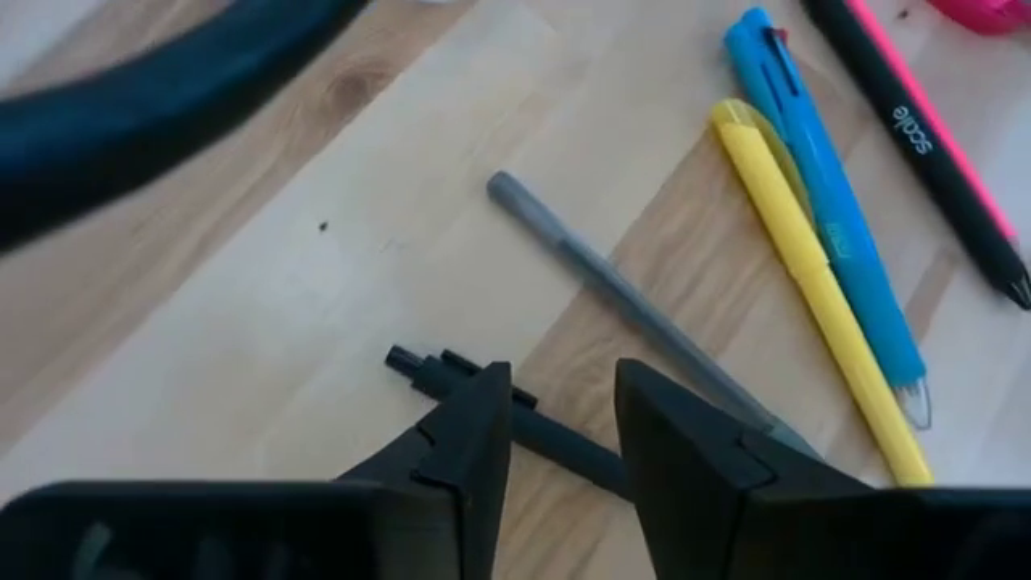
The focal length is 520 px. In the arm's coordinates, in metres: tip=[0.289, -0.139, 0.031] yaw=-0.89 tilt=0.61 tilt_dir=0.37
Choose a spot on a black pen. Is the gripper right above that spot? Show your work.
Black pen: pixel (532, 422)
Spot straight below the gripper: (525, 394)
Gap right in the picture ≈ 0.002 m
Gap up in the picture ≈ -0.008 m
Picture right, in the arm's axes = (cos(yaw), sin(yaw)) = (cos(-0.89), sin(-0.89)) = (0.629, -0.777)
Picture up, in the arm's axes = (-sin(yaw), cos(yaw)) = (0.777, 0.629)
Move = gap right × picture right + gap up × picture up = 0.002 × (0.629, -0.777) + (-0.008) × (0.777, 0.629) = (-0.005, -0.007) m
New position = tip + move = (0.289, -0.139) + (-0.005, -0.007) = (0.284, -0.146) m
Distance to move = √((-0.005)² + (-0.007)²) = 0.009 m
Lined up (within 0.02 m)? 0.009 < 0.02, so yes
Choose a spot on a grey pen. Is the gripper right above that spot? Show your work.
Grey pen: pixel (632, 313)
Spot straight below the gripper: (525, 394)
Gap right in the picture ≈ 0.034 m
Gap up in the picture ≈ 0.024 m
Picture right, in the arm's axes = (cos(yaw), sin(yaw)) = (cos(-0.89), sin(-0.89)) = (0.629, -0.777)
Picture up, in the arm's axes = (-sin(yaw), cos(yaw)) = (0.777, 0.629)
Move = gap right × picture right + gap up × picture up = 0.034 × (0.629, -0.777) + 0.024 × (0.777, 0.629) = (0.040, -0.011) m
New position = tip + move = (0.289, -0.139) + (0.040, -0.011) = (0.329, -0.150) m
Distance to move = √(0.040² + (-0.011)²) = 0.041 m
Lined up (within 0.02 m)? 0.041 ≥ 0.02, so no
